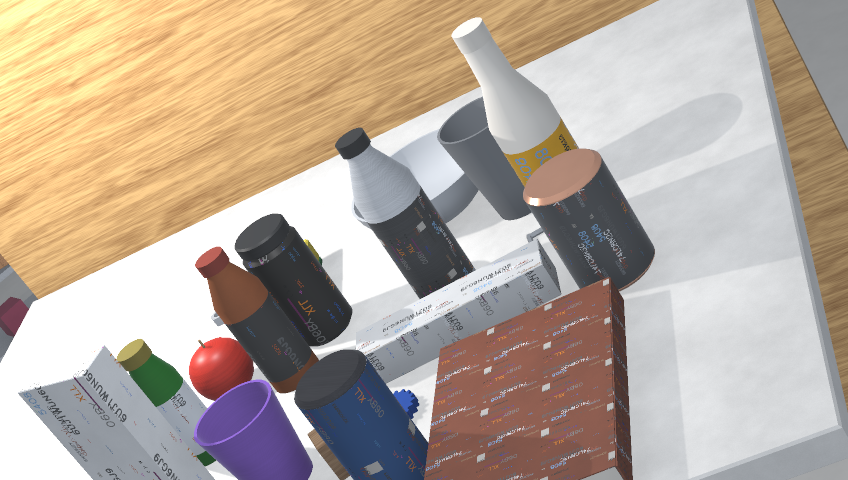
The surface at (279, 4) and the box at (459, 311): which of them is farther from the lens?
surface at (279, 4)

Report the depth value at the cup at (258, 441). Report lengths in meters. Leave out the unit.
1.29

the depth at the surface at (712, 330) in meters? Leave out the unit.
1.19

